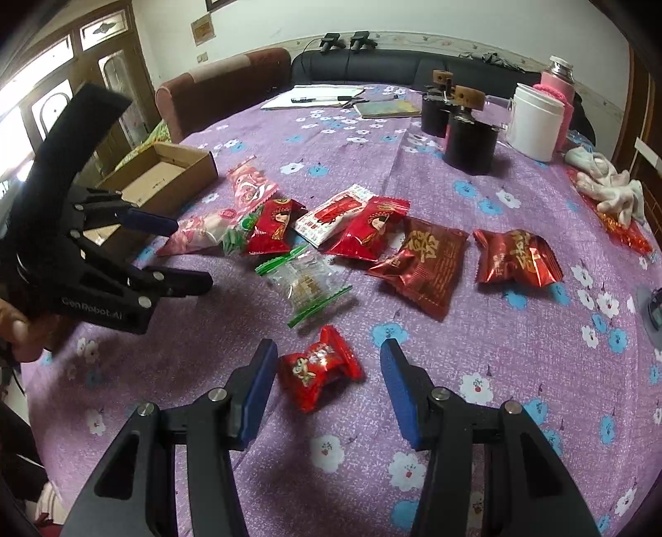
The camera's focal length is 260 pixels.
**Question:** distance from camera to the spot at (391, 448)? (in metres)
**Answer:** It's about 0.098 m away.

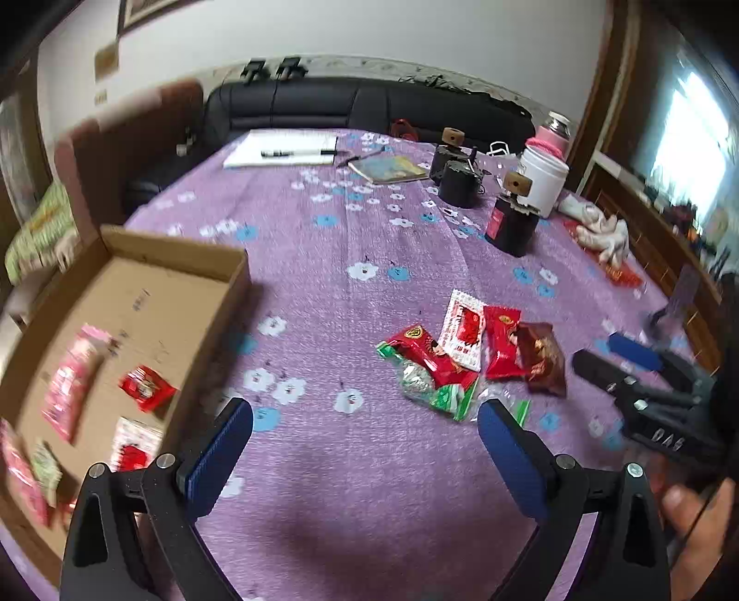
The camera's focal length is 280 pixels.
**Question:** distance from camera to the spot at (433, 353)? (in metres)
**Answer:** It's about 0.185 m away.

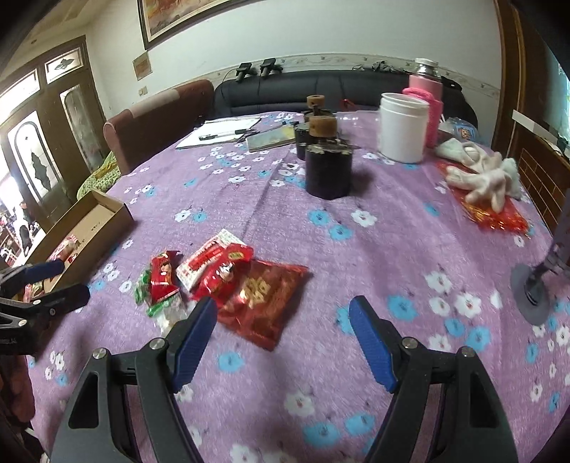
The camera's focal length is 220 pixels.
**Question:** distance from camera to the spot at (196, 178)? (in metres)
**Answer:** It's about 0.343 m away.

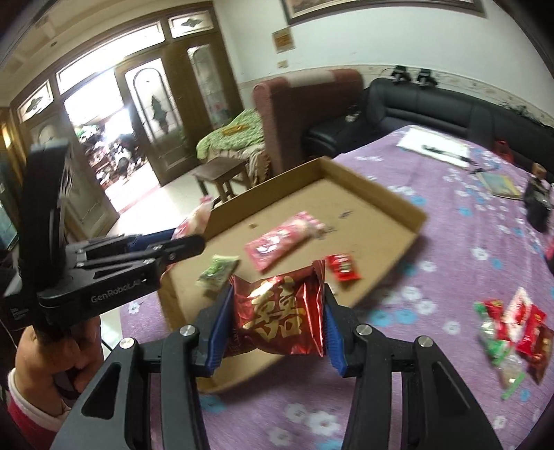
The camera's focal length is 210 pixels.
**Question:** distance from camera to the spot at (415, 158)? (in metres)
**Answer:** It's about 0.371 m away.

